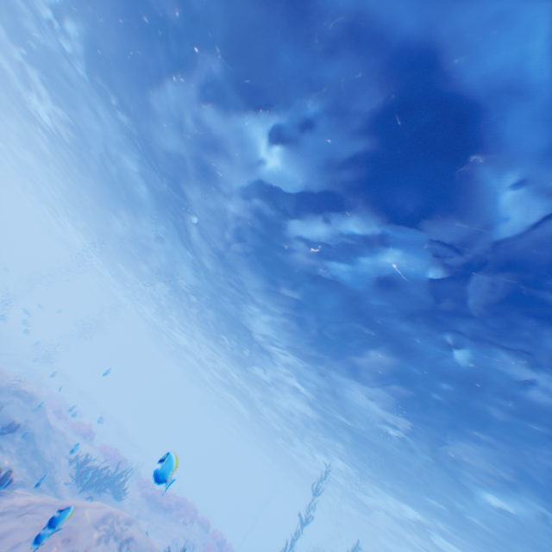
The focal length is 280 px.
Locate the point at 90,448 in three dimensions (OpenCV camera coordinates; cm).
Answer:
(-1142, 1057, 1695)

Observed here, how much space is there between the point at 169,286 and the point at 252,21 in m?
22.3

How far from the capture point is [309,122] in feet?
25.8

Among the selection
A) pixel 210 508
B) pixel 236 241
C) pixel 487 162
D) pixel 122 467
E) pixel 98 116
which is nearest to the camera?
pixel 487 162

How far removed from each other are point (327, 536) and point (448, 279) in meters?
93.6

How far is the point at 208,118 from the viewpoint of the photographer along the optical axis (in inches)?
400

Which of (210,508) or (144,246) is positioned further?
(210,508)

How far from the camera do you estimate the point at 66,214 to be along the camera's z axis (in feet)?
113

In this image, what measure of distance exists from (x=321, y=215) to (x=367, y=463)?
21211 mm

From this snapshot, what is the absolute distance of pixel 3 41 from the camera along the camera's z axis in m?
16.7

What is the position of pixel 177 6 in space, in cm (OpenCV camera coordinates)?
(-295, -806, 825)

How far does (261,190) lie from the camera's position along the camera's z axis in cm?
1069

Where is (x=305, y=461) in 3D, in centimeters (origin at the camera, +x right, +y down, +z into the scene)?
(372, 2313, 3450)

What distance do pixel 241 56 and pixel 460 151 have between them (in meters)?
6.48

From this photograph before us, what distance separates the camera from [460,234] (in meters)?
7.16

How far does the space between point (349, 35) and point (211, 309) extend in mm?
19380

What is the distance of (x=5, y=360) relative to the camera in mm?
28094

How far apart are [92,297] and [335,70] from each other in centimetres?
9061

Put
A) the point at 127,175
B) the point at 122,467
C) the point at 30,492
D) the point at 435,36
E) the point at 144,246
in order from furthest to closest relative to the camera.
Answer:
the point at 144,246
the point at 122,467
the point at 127,175
the point at 30,492
the point at 435,36

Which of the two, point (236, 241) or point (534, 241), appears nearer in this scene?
point (534, 241)

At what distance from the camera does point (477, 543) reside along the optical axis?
703 inches

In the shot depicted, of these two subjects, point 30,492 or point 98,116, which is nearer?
point 30,492

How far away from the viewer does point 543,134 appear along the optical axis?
17.0 feet
